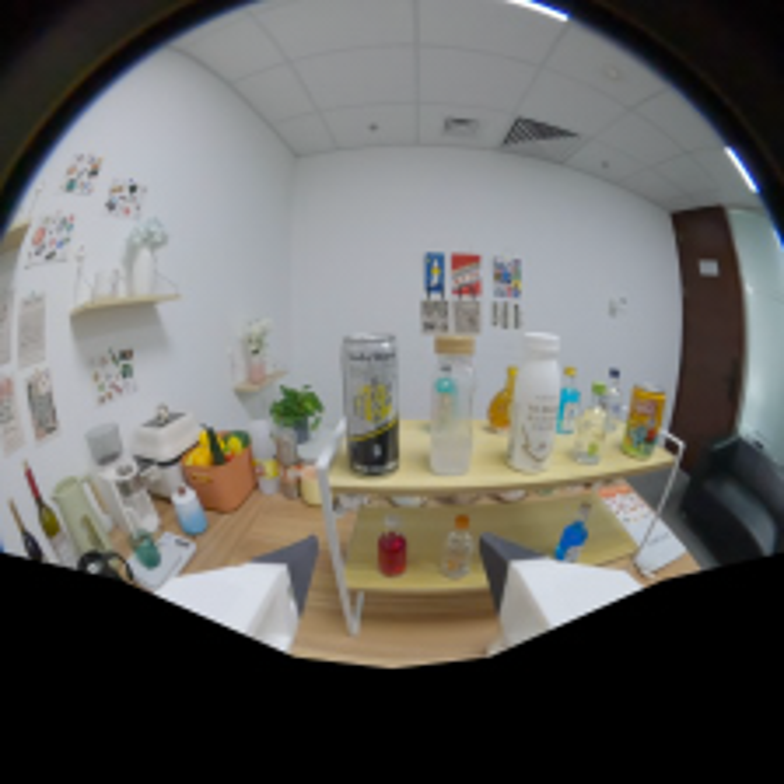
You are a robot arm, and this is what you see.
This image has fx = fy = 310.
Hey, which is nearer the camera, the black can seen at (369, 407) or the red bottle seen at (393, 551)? Going with the black can.
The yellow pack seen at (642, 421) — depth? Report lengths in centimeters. 28.7 cm or so.
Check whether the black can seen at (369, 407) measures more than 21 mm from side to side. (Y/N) Y
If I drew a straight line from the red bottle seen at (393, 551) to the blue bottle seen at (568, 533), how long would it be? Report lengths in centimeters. I get 24.4 cm.
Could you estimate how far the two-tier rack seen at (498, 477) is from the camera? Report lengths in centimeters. Roughly 30.3 cm from the viewpoint.
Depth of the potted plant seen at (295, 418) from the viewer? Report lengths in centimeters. 145.0 cm or so.
